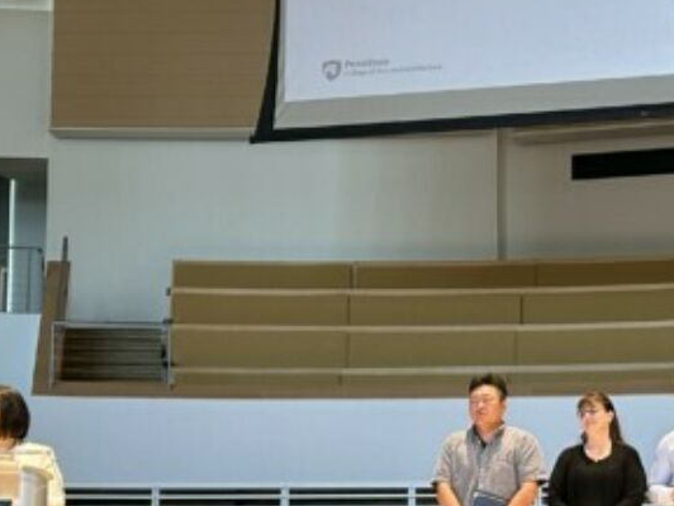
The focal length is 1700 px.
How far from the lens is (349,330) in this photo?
37.6 feet

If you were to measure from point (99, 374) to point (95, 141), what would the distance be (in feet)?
6.62

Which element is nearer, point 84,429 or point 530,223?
point 84,429

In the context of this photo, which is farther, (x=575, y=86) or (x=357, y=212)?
(x=357, y=212)

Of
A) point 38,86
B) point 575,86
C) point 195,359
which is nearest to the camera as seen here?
point 575,86

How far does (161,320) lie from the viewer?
41.9 feet

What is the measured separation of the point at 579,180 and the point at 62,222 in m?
4.04

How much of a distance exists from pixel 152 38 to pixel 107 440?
377 centimetres

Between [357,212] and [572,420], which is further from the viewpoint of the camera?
[357,212]

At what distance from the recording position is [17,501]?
5.07 m

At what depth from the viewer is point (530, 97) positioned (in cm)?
982

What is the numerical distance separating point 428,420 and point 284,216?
3.23 m

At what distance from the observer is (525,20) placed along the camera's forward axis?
32.4 ft

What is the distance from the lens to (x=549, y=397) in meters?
10.3

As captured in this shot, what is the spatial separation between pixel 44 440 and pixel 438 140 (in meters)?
4.06

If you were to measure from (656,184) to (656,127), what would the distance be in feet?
1.43

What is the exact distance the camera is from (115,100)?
43.9ft

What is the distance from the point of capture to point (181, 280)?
12.6 m

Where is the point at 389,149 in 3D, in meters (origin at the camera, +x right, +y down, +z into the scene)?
(0.41, -0.81, 13.29)

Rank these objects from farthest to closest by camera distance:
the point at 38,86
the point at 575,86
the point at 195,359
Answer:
the point at 38,86 > the point at 195,359 > the point at 575,86

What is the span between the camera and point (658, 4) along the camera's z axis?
9659mm

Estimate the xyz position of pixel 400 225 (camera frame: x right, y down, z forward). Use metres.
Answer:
(0.50, -0.22, 13.17)

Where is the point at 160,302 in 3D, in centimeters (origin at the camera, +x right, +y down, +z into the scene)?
(-136, 38, 1322)
